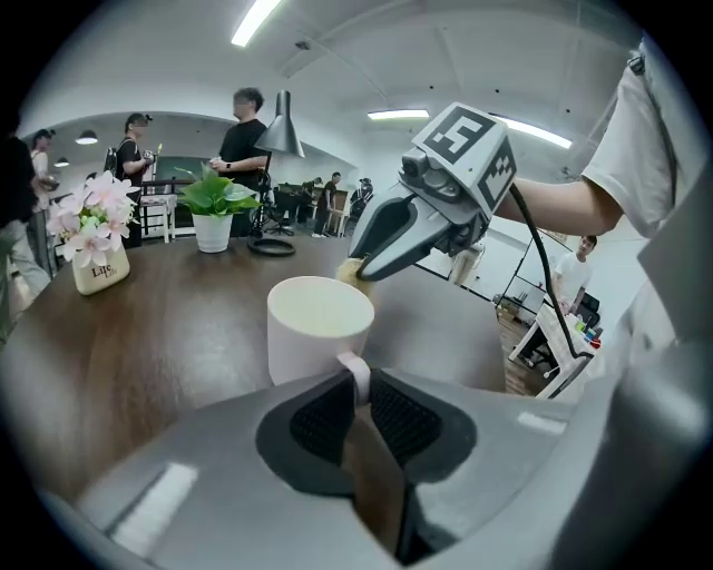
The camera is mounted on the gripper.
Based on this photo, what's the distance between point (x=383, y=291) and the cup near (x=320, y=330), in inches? about 12.4 in
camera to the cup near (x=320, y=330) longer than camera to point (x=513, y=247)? no
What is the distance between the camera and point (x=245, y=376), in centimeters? about 13.6 cm
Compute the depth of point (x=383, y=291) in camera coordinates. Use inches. about 16.2 in
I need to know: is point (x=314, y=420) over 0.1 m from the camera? no
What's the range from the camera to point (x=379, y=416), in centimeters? about 9.3 cm
